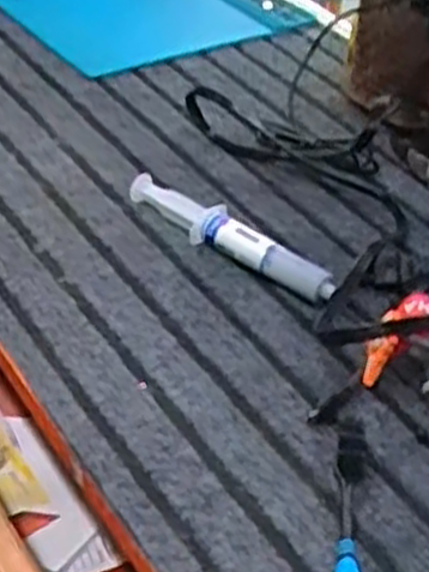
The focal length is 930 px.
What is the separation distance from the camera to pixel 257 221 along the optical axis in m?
0.623

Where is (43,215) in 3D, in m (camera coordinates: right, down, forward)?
(-0.113, -0.046, 0.625)

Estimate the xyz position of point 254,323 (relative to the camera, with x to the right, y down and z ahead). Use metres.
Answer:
(0.024, 0.022, 0.549)

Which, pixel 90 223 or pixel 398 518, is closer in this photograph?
pixel 398 518

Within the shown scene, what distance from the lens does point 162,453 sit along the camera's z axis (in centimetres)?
45.7

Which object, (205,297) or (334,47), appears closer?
(205,297)

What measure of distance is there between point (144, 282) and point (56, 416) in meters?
0.124

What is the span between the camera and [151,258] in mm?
589

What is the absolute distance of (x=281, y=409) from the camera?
488mm

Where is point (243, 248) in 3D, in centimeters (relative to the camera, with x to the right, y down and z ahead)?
(1.8, -2.3, 58.2)

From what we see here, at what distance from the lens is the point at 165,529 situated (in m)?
0.420

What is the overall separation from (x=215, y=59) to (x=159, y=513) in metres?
0.528

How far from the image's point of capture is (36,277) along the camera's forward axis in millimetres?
567

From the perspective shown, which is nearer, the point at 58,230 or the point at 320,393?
the point at 320,393

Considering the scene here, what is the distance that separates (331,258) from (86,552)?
0.256 metres

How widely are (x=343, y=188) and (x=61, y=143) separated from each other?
207 millimetres

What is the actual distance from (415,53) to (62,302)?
35.3 cm

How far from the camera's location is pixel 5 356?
1.641 feet

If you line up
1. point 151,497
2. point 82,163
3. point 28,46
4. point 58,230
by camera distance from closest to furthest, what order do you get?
point 151,497 < point 58,230 < point 82,163 < point 28,46

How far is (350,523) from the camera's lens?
43.0cm

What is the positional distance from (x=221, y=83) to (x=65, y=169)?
0.657ft

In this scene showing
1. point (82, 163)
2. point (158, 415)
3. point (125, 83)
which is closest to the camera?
point (158, 415)

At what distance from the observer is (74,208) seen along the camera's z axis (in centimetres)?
64.4
